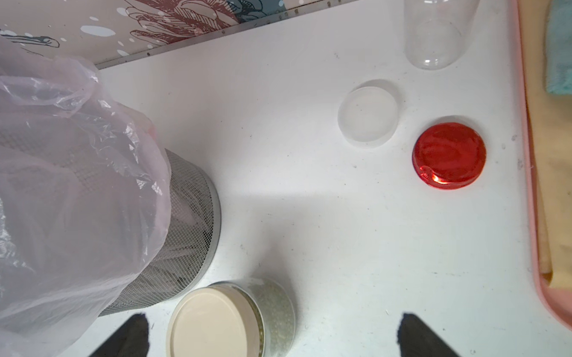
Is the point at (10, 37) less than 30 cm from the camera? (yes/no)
no

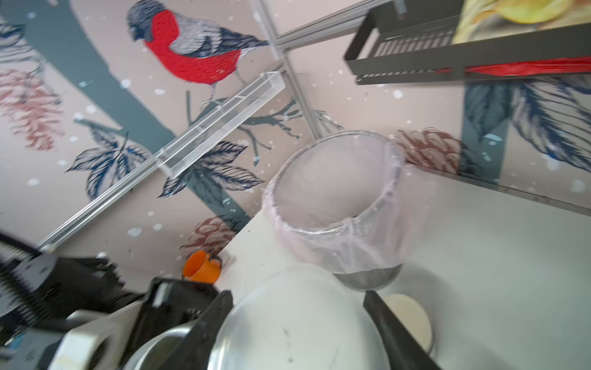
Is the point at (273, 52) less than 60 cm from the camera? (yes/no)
no

